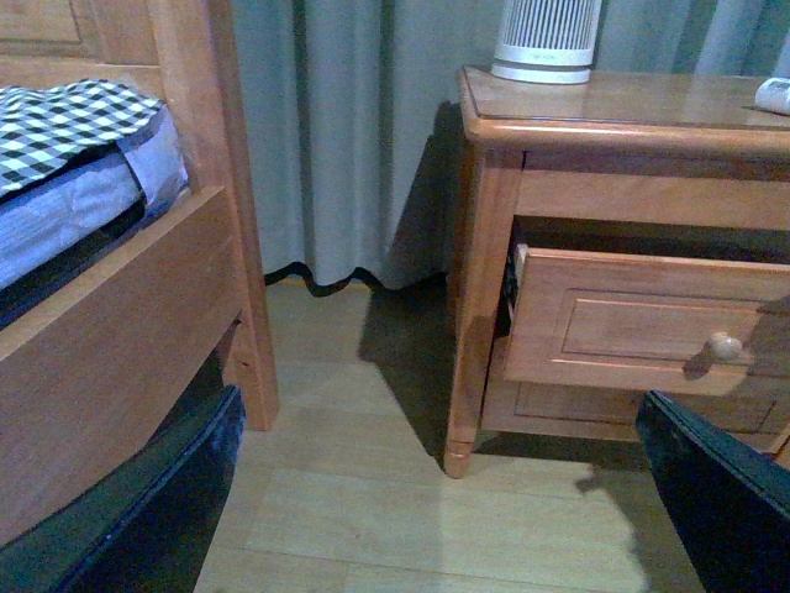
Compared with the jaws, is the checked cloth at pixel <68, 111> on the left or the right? left
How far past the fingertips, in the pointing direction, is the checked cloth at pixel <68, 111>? 12.5 inches
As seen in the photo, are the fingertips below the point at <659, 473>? no
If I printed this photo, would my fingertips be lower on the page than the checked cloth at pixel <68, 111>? yes
